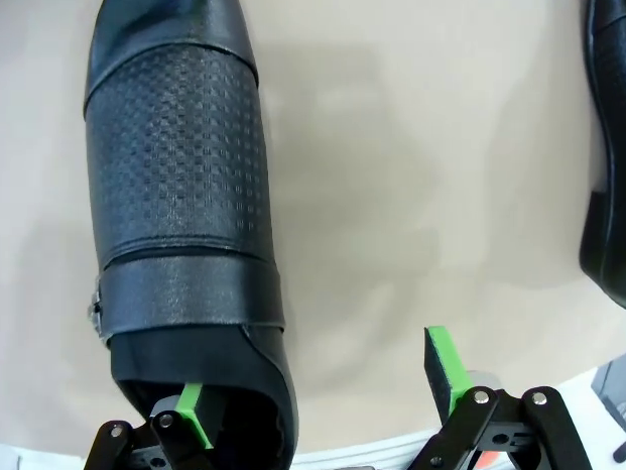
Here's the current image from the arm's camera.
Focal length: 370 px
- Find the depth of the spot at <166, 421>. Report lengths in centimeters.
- It's roughly 9.0 centimeters from the lens.
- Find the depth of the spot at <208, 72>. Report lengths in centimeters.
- It's roughly 12.4 centimeters from the lens.
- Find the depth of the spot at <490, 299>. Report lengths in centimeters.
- It's roughly 23.4 centimeters from the lens.
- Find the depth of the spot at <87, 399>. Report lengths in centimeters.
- It's roughly 22.2 centimeters from the lens.
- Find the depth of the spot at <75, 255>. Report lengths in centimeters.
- It's roughly 18.4 centimeters from the lens.
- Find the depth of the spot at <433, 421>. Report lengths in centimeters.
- It's roughly 27.4 centimeters from the lens.
